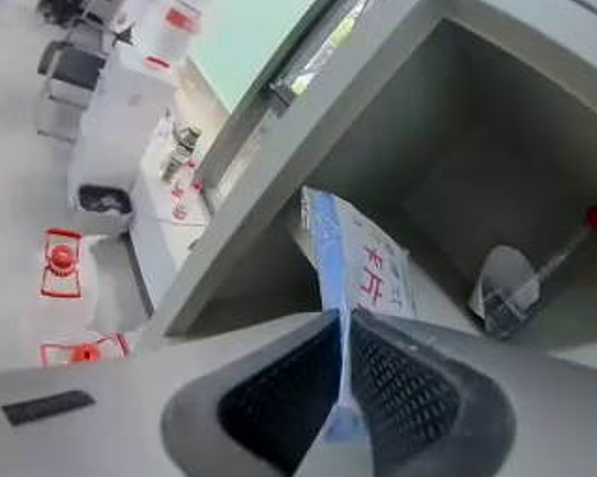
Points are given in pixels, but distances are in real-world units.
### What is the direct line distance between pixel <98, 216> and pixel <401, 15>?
Estimated: 1.483 m.

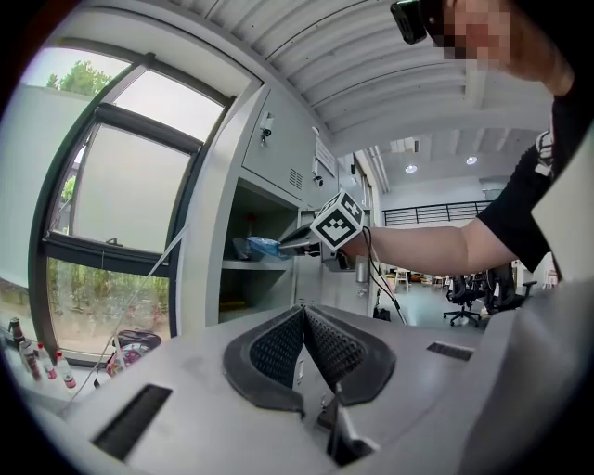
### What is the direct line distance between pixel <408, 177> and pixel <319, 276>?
Estimated: 6.926 m.

